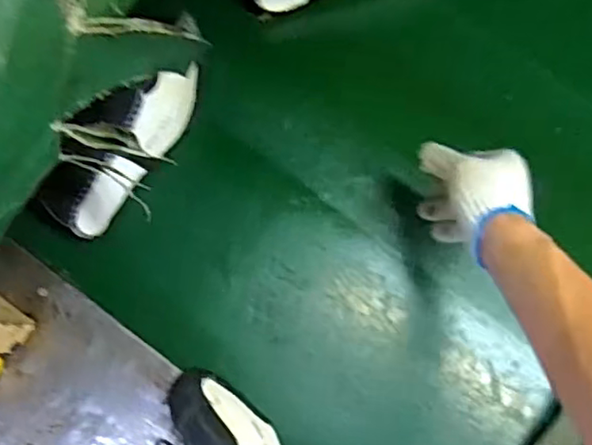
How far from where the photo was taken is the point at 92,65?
46.1 centimetres

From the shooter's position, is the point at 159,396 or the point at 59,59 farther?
the point at 159,396

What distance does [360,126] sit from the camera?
818 millimetres

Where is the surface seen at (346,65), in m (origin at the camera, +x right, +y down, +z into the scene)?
(0.064, -0.197, 0.841)

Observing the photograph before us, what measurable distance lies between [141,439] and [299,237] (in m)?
0.302

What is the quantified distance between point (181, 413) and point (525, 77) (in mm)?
588

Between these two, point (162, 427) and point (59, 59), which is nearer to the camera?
point (59, 59)

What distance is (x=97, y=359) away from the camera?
2.213 ft

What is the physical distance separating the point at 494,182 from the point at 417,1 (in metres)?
0.363

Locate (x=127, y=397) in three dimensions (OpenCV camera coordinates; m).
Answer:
(-0.191, 0.199, 0.665)

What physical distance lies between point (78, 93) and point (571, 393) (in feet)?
1.368

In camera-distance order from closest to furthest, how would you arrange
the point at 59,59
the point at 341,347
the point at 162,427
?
the point at 59,59, the point at 162,427, the point at 341,347

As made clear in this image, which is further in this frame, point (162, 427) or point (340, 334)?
point (340, 334)

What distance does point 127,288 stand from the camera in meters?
0.718

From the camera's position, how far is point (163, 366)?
0.665m

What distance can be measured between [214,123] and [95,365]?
0.323m

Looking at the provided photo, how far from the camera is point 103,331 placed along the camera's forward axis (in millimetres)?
680

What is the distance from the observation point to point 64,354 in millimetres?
681

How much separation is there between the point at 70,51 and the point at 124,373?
14.56 inches

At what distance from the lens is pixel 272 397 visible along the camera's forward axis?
71.2cm

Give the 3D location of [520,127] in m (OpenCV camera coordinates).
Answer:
(0.275, -0.110, 0.792)

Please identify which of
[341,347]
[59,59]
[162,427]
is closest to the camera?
[59,59]

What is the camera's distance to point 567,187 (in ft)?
2.516
